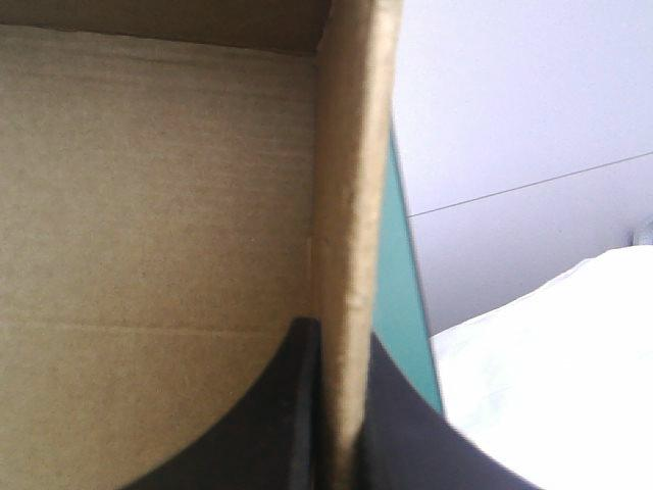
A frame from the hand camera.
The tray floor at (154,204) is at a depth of 16.6 cm.
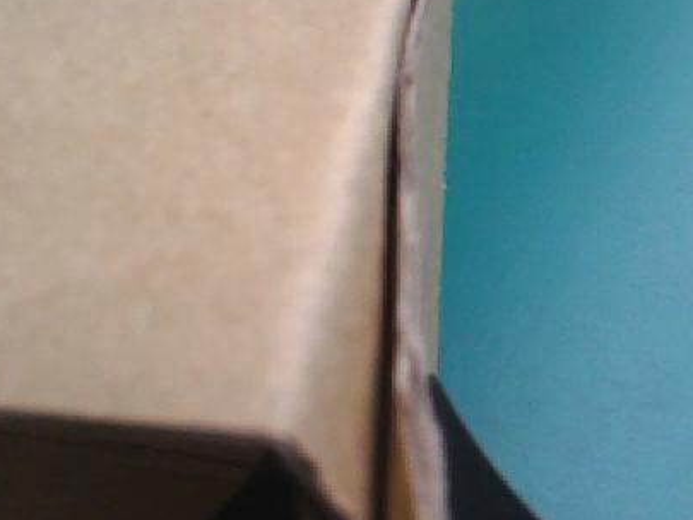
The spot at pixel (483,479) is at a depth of 9.1 cm.
